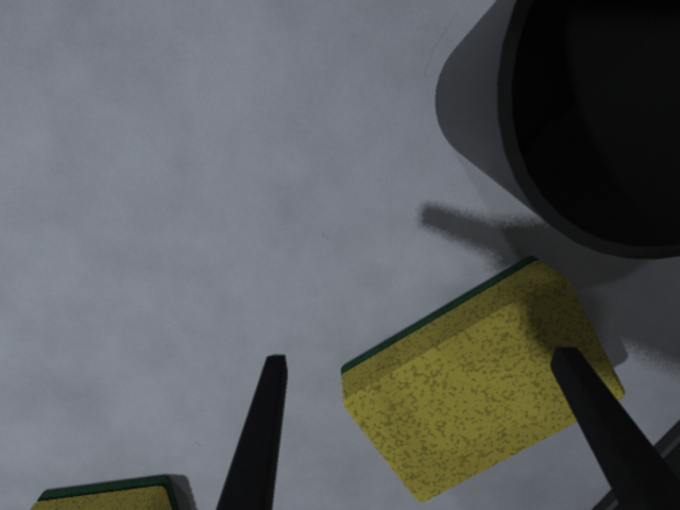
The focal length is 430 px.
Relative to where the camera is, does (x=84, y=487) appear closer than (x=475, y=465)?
No

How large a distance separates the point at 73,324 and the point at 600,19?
0.246 metres

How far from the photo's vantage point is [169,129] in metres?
0.180

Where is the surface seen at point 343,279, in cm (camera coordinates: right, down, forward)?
(0.2, 1.2, 20.3)

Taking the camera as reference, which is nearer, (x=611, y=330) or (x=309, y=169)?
(x=309, y=169)

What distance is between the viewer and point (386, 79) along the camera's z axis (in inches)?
6.99

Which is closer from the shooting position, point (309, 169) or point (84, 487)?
point (309, 169)

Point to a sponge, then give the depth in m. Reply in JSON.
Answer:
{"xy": [473, 378], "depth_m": 0.187}

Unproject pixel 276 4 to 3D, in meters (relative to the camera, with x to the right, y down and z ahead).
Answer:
(-0.024, -0.097, 0.168)

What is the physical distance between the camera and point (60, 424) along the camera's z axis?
22.0cm

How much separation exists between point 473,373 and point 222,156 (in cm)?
14.1

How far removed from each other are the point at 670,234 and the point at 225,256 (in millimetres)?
161

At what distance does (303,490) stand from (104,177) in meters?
0.189

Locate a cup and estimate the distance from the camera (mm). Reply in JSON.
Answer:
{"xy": [575, 116], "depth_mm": 171}

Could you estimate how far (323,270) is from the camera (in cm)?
20.1

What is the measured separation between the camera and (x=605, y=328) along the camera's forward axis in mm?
217

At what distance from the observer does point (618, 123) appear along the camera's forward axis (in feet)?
0.490

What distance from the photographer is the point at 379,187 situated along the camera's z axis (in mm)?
191

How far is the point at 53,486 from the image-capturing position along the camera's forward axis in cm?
23.2
